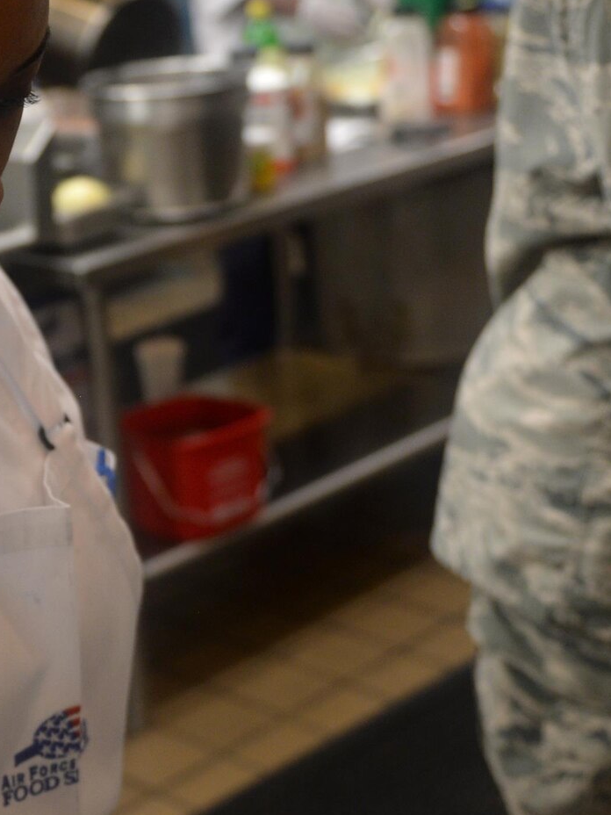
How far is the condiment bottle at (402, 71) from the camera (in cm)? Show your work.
Opposite edges: (403, 14), (408, 127)
Real size ~ 26.9 cm
Size in pixels = sqrt((408 - 403)**2 + (127 - 14)**2) = 113 px
Focal length ~ 1590 px
Distance = focal length * real size / size in pixels = 1590 * 26.9 / 113 = 378.5 cm
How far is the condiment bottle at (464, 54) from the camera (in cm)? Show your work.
Opposite edges: (468, 8), (460, 115)
Real size ~ 25.6 cm
Size in pixels = sqrt((468 - 460)**2 + (115 - 8)**2) = 107 px
Distance = focal length * real size / size in pixels = 1590 * 25.6 / 107 = 380.4 cm
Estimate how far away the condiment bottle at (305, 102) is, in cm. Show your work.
Opposite edges: (304, 52), (311, 165)
Real size ~ 25.1 cm
Size in pixels = sqrt((311 - 304)**2 + (165 - 52)**2) = 113 px
Distance = focal length * real size / size in pixels = 1590 * 25.1 / 113 = 353.2 cm
